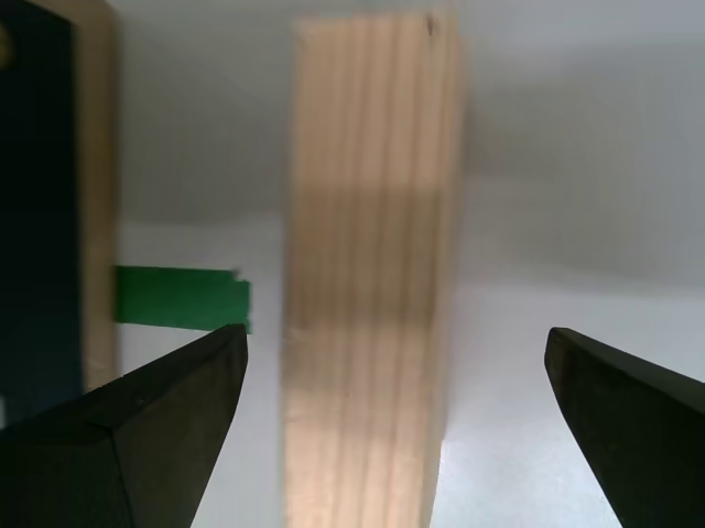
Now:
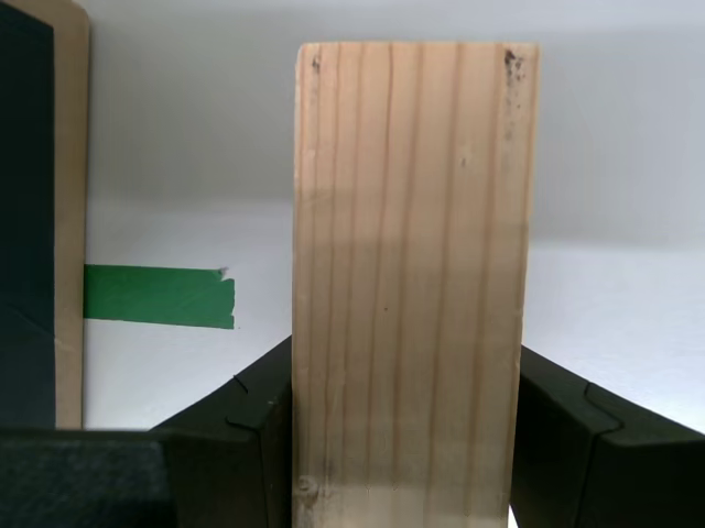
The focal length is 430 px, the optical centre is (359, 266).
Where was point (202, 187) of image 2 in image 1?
[221, 187]
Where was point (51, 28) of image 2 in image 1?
[68, 22]
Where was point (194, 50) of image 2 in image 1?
[211, 42]
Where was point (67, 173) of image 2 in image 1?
[89, 175]
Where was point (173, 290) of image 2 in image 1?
[194, 294]
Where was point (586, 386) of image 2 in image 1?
on the gripper
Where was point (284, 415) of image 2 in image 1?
on the gripper
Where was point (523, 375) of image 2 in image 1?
on the gripper
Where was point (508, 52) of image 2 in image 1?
moved
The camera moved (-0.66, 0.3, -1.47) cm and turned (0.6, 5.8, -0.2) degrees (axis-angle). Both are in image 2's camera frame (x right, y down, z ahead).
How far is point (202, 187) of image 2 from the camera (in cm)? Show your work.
In image 1: (221, 187)
Lens distortion: small
Corrected for the turn = (221, 187) rotated by (-0.6, -5.8, 0.2) degrees = (172, 188)
Parallax in x = 172 - 202 = -30 px
Pixels from centre = 172 - 359 = -187 px
Depth = (focal length × move right - pixels from centre × move ahead) / parallax = (430 × (-0.66) - (-187) × (-1.47)) / (-30) = (-283.8 - 274.89) / (-30) = -558.69 / (-30) = 18.6 cm
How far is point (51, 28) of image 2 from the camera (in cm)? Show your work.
In image 1: (68, 22)
Lens distortion: small
Corrected for the turn = (68, 22) rotated by (-0.6, -5.8, 0.2) degrees = (3, 8)
Parallax in x = 3 - 51 = -48 px
Pixels from centre = 3 - 359 = -356 px
Depth = (focal length × move right - pixels from centre × move ahead) / parallax = (430 × (-0.66) - (-356) × (-1.47)) / (-48) = (-283.8 - 523.32) / (-48) = -807.12 / (-48) = 16.8 cm
